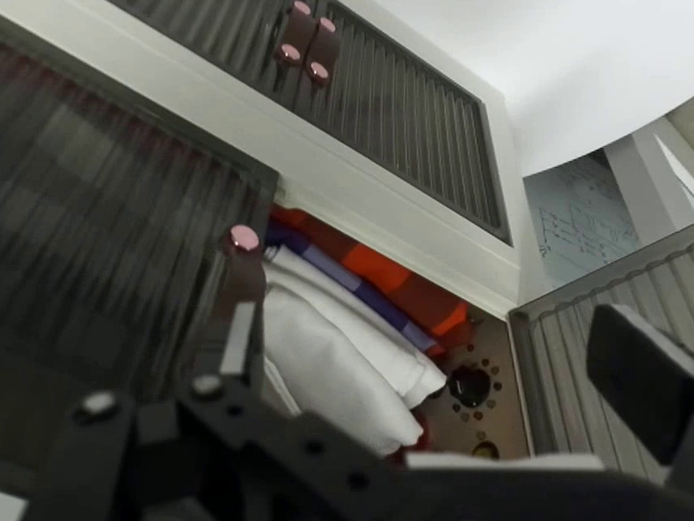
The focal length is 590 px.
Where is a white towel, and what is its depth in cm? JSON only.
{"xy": [338, 389], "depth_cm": 37.5}
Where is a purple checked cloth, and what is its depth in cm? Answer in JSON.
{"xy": [280, 236], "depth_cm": 38.9}
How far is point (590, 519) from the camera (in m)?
0.086
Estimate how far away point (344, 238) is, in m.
0.388
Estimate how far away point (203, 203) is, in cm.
30.1
